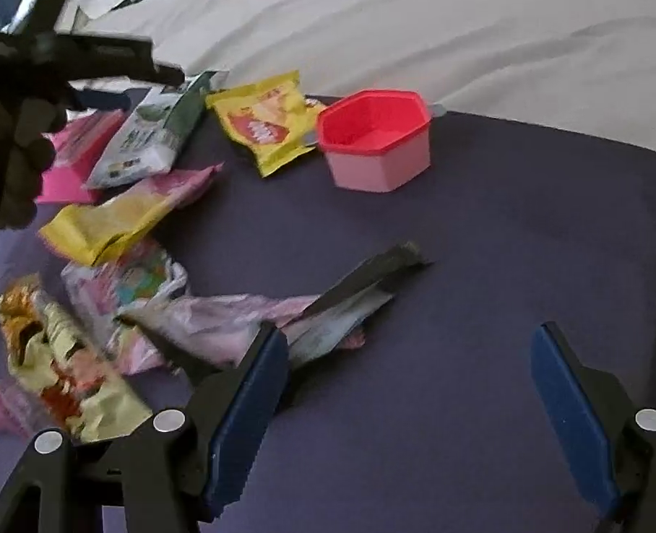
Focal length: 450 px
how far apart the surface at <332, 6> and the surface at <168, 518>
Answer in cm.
About 66.9 cm.
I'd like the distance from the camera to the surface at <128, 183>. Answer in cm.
About 31.6 cm.
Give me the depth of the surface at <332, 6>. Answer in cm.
About 57.9 cm.
